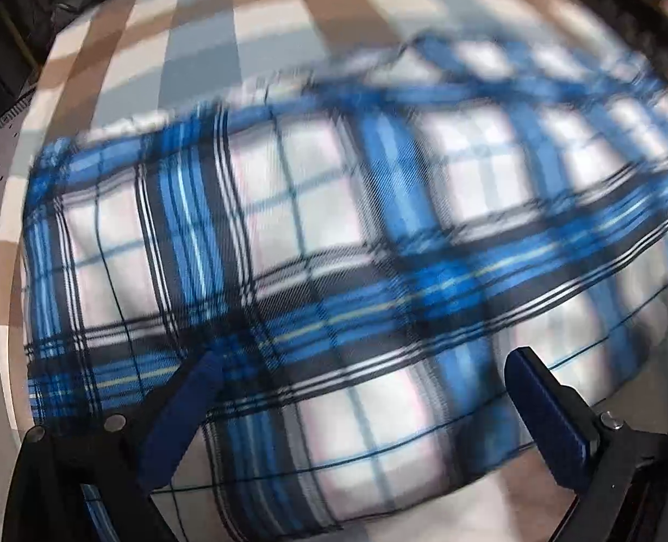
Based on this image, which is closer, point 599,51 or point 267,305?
point 267,305

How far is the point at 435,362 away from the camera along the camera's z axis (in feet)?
0.388

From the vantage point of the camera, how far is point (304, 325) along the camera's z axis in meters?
0.124

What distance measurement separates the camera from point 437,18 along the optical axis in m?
0.211

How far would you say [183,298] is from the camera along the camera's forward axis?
12.6 centimetres

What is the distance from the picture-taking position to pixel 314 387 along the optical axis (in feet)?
0.388

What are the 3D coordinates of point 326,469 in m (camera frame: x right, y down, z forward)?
(-0.004, 0.075, 0.110)

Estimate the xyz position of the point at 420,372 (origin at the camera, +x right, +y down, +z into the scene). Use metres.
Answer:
(0.032, 0.038, 0.118)

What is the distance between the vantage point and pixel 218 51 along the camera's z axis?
19.5 cm

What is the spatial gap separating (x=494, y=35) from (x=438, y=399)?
0.921 feet

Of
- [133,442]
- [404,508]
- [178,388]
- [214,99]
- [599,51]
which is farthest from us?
[599,51]

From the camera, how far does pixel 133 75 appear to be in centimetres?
19.1

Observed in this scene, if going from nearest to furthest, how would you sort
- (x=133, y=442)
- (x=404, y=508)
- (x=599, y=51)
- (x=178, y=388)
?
(x=133, y=442) → (x=178, y=388) → (x=404, y=508) → (x=599, y=51)

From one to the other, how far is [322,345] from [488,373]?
0.215 ft

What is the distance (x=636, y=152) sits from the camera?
0.431 feet

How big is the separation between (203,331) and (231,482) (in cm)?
6.2

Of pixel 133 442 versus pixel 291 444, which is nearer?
pixel 133 442

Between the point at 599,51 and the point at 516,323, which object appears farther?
the point at 599,51

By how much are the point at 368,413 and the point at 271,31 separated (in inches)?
10.00

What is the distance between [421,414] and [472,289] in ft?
0.171

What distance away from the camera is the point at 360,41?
196mm

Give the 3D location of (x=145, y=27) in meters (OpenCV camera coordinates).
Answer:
(-0.187, -0.225, 0.217)

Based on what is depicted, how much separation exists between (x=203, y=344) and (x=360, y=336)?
62 millimetres
